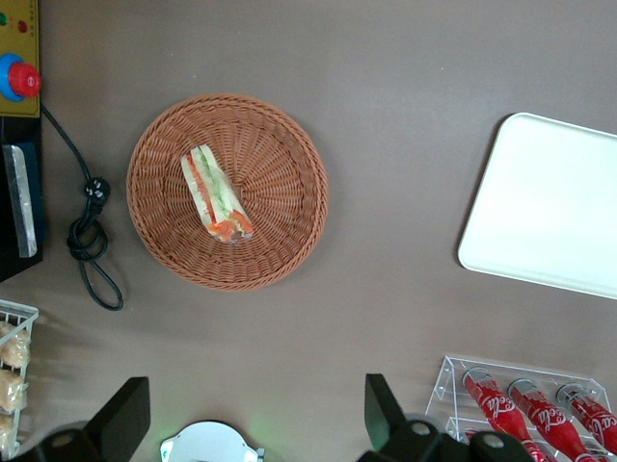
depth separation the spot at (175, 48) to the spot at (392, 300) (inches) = 4.3
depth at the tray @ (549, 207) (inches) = 24.2
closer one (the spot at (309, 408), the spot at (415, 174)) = spot at (415, 174)
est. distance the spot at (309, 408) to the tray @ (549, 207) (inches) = 21.7
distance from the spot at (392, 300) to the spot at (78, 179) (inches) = 21.6
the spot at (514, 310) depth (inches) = 26.1
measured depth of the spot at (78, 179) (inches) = 22.9
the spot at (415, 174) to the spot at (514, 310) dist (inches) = 12.2
